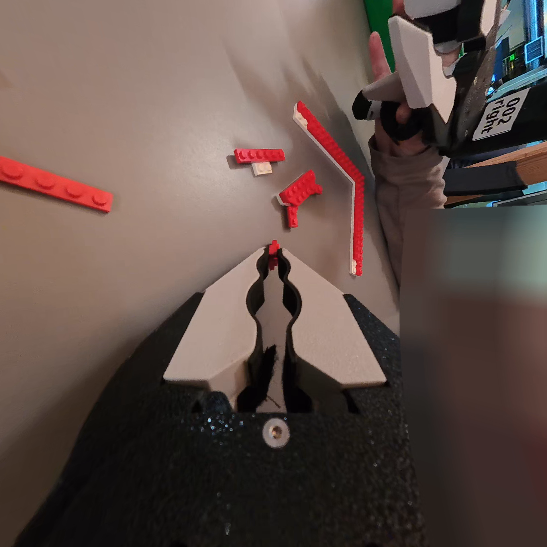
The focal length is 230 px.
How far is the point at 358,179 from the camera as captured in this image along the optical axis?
0.900 feet

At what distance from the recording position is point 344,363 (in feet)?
0.22

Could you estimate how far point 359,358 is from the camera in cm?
7.0

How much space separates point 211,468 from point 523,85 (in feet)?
26.11

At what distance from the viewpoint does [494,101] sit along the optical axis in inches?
8.66

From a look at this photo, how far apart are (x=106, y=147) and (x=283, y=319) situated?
0.14m

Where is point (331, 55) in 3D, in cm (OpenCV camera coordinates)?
(6.8, -25.4, 26.7)

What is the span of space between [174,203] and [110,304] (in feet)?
0.19

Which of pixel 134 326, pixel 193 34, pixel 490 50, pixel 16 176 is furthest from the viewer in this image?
pixel 490 50

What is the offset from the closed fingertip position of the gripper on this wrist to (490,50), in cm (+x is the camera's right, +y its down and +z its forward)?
(18.4, -17.3, 4.2)

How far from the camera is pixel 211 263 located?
132mm

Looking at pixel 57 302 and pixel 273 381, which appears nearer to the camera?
pixel 57 302

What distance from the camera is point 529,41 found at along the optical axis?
156.17 inches

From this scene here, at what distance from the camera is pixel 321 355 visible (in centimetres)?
7.1

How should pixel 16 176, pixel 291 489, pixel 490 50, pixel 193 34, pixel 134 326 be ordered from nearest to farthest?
pixel 291 489
pixel 16 176
pixel 134 326
pixel 193 34
pixel 490 50

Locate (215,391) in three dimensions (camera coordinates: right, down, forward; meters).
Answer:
(-0.015, 0.031, 0.061)

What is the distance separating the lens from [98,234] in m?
0.10

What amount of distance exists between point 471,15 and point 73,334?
324 mm

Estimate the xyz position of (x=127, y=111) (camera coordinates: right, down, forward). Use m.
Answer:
(-0.069, -0.076, 0.108)

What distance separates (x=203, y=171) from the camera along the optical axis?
0.440ft

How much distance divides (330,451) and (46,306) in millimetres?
104

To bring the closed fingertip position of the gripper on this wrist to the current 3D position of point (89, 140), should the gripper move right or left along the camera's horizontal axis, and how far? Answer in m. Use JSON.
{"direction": "left", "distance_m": 0.078}

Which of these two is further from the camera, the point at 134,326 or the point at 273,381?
the point at 273,381

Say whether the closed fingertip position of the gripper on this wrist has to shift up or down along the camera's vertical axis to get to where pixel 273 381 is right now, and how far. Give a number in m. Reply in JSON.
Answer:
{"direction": "down", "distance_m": 0.090}

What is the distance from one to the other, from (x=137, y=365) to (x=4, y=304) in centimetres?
5.3

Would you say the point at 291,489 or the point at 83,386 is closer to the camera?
the point at 291,489

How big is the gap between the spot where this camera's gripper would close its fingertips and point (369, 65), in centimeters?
39.8
